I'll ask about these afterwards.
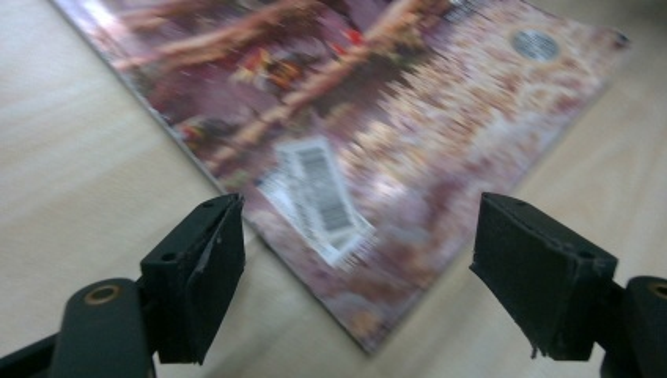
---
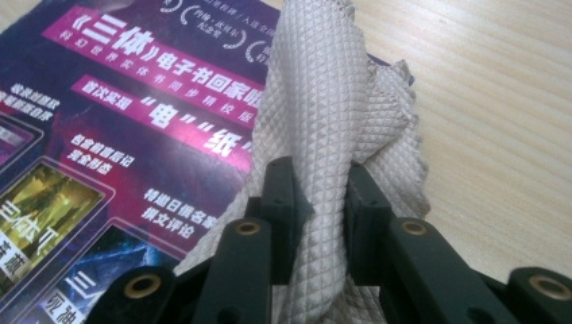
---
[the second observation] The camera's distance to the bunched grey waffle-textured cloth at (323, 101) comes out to 8 centimetres.
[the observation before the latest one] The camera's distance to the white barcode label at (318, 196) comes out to 12 centimetres.
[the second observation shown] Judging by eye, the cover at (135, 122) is 13 centimetres from the camera.
